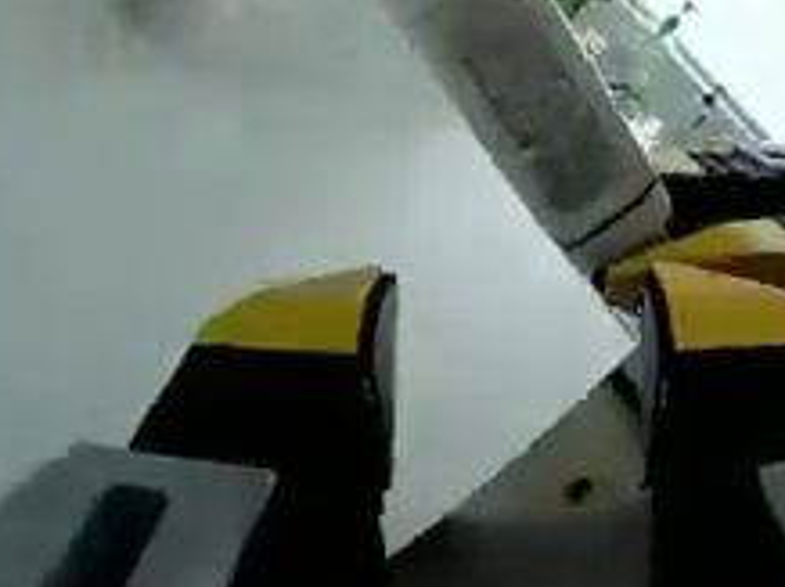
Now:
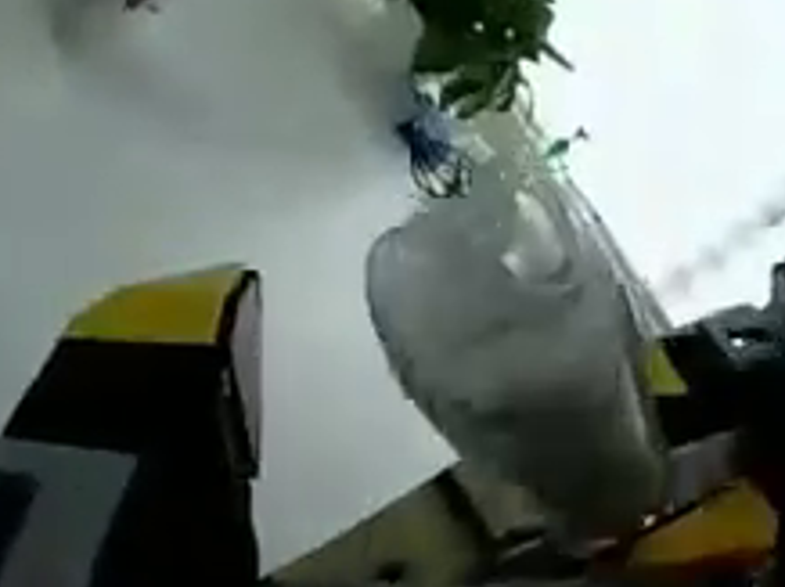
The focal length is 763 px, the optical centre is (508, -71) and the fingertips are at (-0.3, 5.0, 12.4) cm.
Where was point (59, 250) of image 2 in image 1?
[165, 238]
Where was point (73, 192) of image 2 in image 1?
[172, 177]
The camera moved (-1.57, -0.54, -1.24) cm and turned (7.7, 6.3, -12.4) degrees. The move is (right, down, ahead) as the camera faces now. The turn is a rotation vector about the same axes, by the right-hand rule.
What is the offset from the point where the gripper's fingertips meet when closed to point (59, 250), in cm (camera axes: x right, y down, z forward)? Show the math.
In image 1: (165, 238)
Lens distortion: too large to triangulate
Depth: about 25.3 cm
Right of the camera: about -18.4 cm
Down from the camera: about 13.2 cm
From the fingertips = (right, down, depth) - fingertips = (-18.4, 13.2, 25.3) - (-0.3, 5.0, 12.4) = (-18.1, 8.2, 12.9) cm
Is that point where the fingertips would close? no
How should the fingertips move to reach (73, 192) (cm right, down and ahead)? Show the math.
In image 1: (172, 177)
Lens distortion: too large to triangulate
Depth: about 29.0 cm
Right of the camera: about -19.7 cm
Down from the camera: about 11.9 cm
From the fingertips = (right, down, depth) - fingertips = (-19.7, 11.9, 29.0) - (-0.3, 5.0, 12.4) = (-19.4, 6.9, 16.6) cm
Is that point where the fingertips would close? no
